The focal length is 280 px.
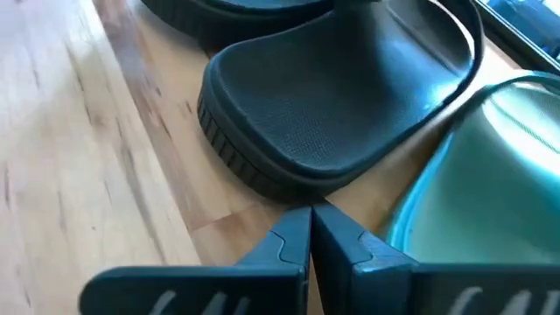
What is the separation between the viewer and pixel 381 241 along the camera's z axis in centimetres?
6.8

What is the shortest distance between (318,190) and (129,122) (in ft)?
0.28

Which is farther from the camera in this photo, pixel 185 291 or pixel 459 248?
pixel 459 248

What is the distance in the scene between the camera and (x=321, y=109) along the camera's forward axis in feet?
0.42

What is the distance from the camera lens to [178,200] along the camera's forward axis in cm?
11.0

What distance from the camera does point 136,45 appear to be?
0.15 m

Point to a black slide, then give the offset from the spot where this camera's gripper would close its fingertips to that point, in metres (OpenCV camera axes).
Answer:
(332, 104), offset (0.012, -0.043, 0.022)

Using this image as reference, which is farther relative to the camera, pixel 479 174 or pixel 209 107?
pixel 479 174

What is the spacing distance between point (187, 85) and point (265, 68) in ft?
0.14

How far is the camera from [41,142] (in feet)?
0.34

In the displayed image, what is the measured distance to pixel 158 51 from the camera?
15.0 cm

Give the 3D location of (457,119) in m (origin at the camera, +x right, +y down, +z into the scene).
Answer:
(0.098, -0.022, 0.160)

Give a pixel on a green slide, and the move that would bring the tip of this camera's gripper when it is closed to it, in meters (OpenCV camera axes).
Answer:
(490, 175), offset (0.097, -0.010, 0.037)

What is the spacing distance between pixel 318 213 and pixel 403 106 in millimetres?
94

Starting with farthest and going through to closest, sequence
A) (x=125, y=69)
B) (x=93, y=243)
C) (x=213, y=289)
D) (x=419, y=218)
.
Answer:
(x=125, y=69) → (x=419, y=218) → (x=93, y=243) → (x=213, y=289)

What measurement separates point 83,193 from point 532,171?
8.44 inches

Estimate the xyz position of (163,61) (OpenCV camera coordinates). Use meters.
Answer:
(-0.063, -0.050, 0.147)

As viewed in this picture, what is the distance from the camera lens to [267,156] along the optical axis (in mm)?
107

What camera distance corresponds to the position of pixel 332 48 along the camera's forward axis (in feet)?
0.50
